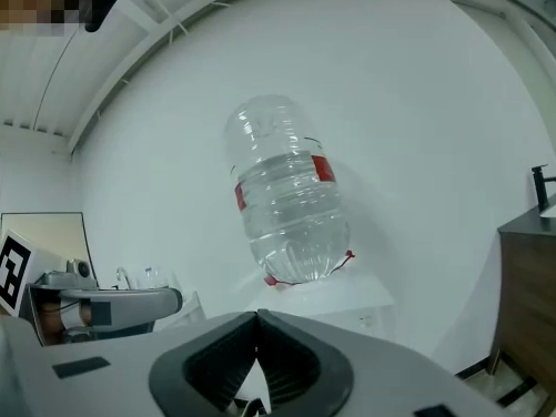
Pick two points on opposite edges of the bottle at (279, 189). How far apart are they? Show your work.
Physical size ≈ 20.9 cm
Edges: (236, 202), (333, 175)
Size in the image = √((333 - 236)² + (202 - 175)²) = 101 px
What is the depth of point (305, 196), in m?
0.296
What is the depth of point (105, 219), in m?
1.059
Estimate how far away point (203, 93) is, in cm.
72.9
